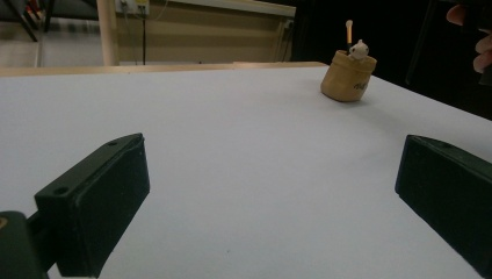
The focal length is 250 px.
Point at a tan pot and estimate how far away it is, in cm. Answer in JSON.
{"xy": [346, 80], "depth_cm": 43.6}
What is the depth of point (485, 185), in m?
0.06
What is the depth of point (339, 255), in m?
0.18
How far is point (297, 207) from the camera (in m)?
0.21
